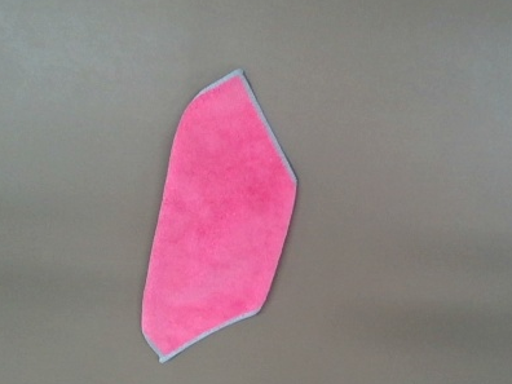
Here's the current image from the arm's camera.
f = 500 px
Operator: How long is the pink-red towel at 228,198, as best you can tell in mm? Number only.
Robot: 286
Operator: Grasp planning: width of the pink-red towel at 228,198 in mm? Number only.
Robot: 139
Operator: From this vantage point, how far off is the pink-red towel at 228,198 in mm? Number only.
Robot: 540
